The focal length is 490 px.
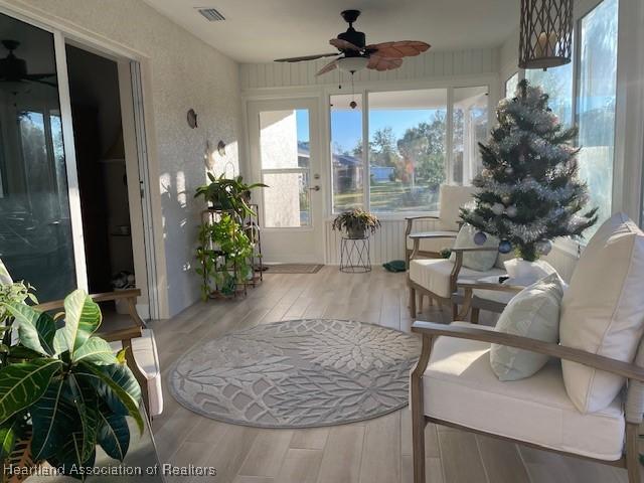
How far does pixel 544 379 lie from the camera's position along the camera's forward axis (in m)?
1.69

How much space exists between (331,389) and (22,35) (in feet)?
8.52

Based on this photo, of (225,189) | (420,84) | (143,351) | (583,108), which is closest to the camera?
(143,351)

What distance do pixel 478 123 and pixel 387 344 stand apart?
3590mm

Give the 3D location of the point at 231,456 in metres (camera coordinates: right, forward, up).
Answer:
(-0.39, 2.13, -0.93)

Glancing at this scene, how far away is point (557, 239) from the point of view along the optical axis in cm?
364

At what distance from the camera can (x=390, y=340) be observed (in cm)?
345

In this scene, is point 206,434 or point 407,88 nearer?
point 206,434

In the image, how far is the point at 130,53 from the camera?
3.71m

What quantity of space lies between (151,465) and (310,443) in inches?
40.9

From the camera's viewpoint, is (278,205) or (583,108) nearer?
(583,108)

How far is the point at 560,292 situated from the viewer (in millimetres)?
1796

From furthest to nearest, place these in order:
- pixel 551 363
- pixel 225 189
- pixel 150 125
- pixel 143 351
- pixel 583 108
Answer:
1. pixel 225 189
2. pixel 150 125
3. pixel 583 108
4. pixel 143 351
5. pixel 551 363

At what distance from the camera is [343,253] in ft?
20.6

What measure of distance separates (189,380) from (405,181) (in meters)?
4.00

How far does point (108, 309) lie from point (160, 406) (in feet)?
8.72

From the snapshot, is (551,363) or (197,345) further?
(197,345)

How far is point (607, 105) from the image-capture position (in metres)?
2.83

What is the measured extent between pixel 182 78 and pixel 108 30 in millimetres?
1109

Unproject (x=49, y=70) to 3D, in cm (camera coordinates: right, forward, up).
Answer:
(-162, 295, 102)

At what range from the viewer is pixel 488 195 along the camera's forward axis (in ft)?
9.82

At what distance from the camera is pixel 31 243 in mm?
2799

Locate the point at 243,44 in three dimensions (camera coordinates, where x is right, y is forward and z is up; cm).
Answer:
(-82, 511, 203)
